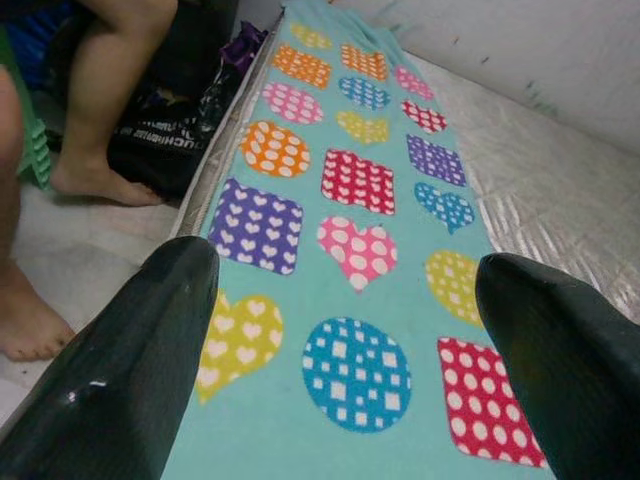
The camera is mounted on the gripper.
The spot at pixel (303, 206) closer than 1m to the lens? (Y/N)
Y

Do you think the spot at pixel (395, 86) or the yellow heart at pixel (238, 345) is closer to the camera?
the yellow heart at pixel (238, 345)

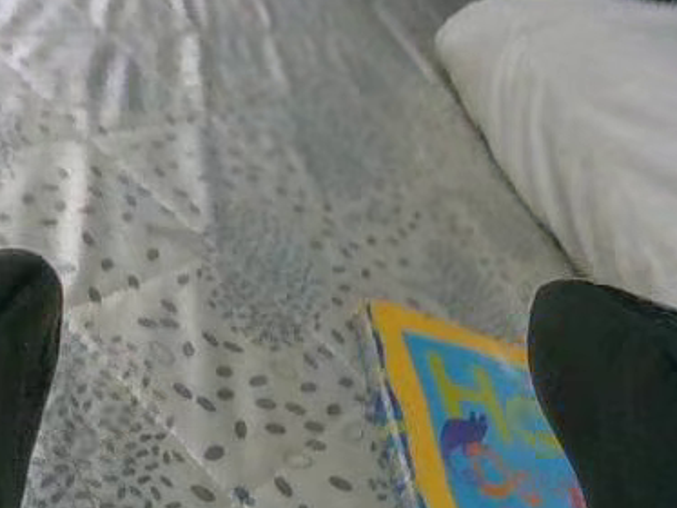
The pillow at pixel (645, 129) closer than 0.2m to the lens? (Y/N)
N

Do you think the spot at pixel (140, 13) or the spot at pixel (530, 40) is closer to the camera?
the spot at pixel (140, 13)

